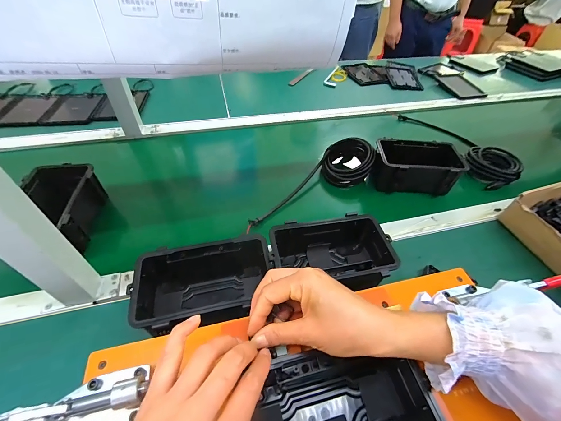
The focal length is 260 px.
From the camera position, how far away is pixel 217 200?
5.399 ft

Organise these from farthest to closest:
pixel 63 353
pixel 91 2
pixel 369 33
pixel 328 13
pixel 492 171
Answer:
1. pixel 369 33
2. pixel 492 171
3. pixel 63 353
4. pixel 328 13
5. pixel 91 2

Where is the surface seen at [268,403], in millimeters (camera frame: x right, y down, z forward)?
(-13, 212, 297)

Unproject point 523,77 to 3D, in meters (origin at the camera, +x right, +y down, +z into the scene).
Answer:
(0.926, -0.504, 0.967)

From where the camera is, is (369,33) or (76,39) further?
(369,33)

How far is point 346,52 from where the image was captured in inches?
68.09

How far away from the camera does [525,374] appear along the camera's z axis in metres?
0.21

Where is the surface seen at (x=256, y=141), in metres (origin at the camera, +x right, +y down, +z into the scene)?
(-0.147, -0.431, 1.633)

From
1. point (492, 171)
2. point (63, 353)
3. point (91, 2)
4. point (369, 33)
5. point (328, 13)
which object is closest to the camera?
point (91, 2)

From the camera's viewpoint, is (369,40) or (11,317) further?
(369,40)

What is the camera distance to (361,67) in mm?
985

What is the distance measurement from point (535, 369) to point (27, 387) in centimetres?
54.1

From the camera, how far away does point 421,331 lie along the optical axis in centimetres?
22.3

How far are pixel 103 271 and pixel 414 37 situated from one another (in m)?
1.71

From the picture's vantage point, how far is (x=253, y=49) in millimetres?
230

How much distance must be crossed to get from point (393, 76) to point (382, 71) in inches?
1.94

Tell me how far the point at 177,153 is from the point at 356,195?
1208 millimetres

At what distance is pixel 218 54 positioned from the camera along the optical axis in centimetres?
22.6

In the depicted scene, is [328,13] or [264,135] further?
[264,135]

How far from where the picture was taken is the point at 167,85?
2.621 ft

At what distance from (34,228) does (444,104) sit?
40.05 inches

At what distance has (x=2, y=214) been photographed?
0.858ft

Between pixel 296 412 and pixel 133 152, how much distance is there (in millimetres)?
722
